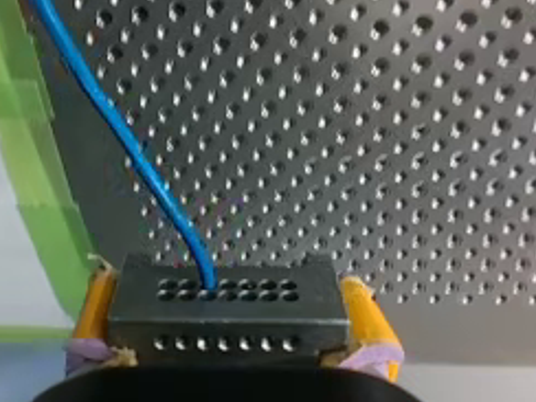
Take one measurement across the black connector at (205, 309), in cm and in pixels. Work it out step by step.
Actual size ≈ 4.1 cm
Endpoints: (108, 309), (343, 309)
Size in pixels = 343 − 108 = 235 px
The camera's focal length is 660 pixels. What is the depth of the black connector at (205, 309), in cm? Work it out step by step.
Depth = focal length × actual size / size in pixels = 660 × 4.1 / 235 = 11.5 cm
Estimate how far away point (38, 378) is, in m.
0.66
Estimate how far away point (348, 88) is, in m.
0.35
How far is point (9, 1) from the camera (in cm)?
35.2
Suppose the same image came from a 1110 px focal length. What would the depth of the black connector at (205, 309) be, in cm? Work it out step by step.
Depth = focal length × actual size / size in pixels = 1110 × 4.1 / 235 = 19.4 cm
